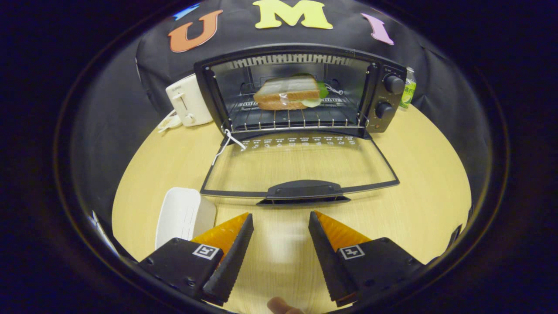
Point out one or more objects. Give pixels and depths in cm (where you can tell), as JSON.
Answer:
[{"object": "white dish", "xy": [183, 214]}, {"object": "green can", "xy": [408, 88]}, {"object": "toaster oven door", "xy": [301, 167], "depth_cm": 22.6}, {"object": "wire rack", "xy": [296, 117]}, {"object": "sandwich", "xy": [287, 92]}, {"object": "white toaster", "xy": [188, 101], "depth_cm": 25.2}]

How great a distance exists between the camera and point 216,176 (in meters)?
0.219

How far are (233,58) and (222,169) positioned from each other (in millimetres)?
207

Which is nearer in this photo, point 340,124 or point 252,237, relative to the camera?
point 252,237

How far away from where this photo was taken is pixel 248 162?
24.1 centimetres

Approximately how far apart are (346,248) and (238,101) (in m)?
0.330

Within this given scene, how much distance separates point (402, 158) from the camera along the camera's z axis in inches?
8.28

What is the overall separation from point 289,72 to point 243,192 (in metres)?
0.392

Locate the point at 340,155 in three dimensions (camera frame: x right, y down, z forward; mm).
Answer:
(103, -7, 237)

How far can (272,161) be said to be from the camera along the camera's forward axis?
0.241 m

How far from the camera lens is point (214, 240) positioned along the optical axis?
8.3cm

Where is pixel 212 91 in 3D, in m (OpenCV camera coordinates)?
(-0.110, -0.122, 0.175)

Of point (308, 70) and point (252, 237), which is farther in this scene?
point (308, 70)

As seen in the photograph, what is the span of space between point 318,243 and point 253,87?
1.436 feet

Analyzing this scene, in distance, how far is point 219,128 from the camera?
23.8cm

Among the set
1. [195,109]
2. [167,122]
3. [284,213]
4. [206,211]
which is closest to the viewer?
[206,211]

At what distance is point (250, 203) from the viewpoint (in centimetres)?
18.5

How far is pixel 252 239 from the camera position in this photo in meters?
0.145
